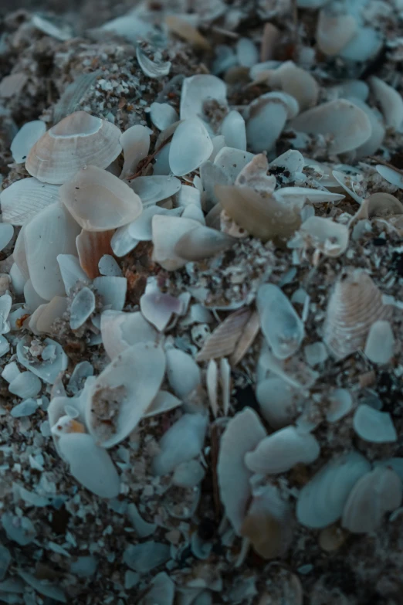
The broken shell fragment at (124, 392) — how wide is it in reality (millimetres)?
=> 12 millimetres
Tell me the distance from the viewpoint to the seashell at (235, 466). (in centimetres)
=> 17.6 centimetres
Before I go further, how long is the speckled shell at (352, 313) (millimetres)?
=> 18 millimetres
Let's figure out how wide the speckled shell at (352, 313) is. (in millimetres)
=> 12 millimetres
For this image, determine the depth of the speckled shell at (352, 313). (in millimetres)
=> 178 millimetres
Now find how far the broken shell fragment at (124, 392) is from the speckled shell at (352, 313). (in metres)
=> 0.050 metres
